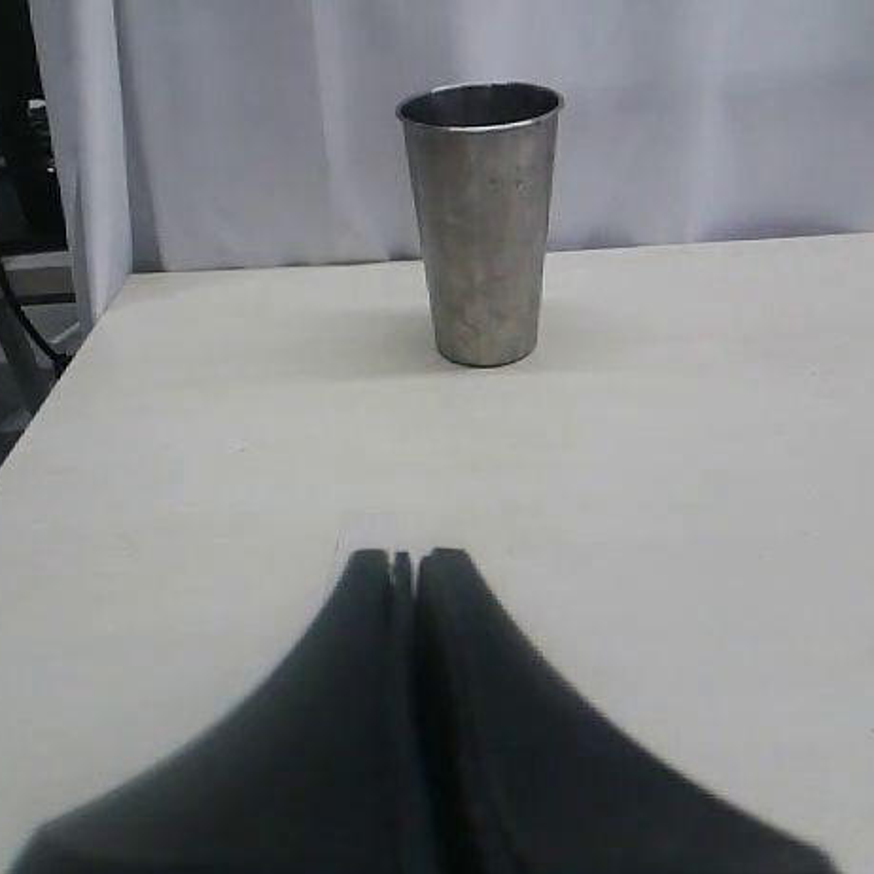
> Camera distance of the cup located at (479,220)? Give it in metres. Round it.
0.50 metres
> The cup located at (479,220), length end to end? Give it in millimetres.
166 millimetres
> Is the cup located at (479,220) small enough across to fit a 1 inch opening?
no
